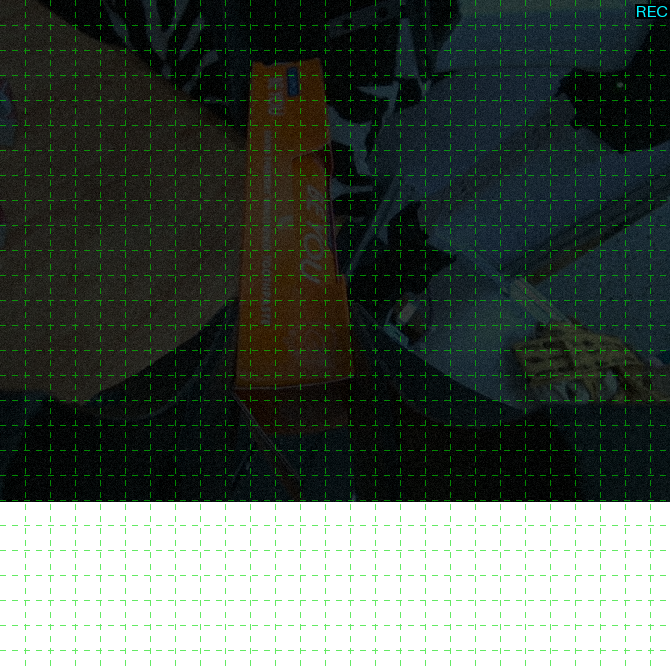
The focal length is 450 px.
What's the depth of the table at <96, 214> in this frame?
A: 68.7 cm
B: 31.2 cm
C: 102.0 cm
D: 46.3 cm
D: 46.3 cm
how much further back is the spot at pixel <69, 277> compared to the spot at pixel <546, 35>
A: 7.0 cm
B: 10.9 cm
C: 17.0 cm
A: 7.0 cm
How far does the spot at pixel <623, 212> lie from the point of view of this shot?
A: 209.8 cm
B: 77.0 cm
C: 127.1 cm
B: 77.0 cm
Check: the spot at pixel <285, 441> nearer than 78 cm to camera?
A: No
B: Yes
B: Yes
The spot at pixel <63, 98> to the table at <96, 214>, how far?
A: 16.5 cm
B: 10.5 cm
A: 16.5 cm
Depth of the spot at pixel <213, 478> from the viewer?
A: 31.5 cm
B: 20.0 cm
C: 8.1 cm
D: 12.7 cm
C: 8.1 cm
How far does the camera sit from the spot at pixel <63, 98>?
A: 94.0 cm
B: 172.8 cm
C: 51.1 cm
C: 51.1 cm
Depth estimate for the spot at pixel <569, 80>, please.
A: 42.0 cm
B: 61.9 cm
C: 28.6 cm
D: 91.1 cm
A: 42.0 cm
